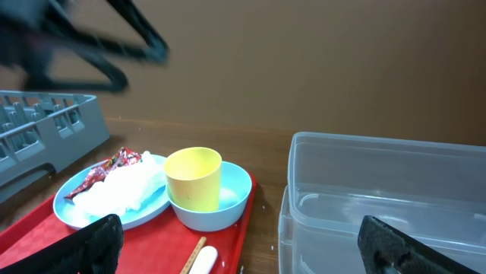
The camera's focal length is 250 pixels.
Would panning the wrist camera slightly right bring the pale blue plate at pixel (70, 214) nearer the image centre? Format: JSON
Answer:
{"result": "no"}
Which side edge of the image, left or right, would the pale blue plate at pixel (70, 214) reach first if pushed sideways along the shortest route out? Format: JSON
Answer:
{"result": "left"}
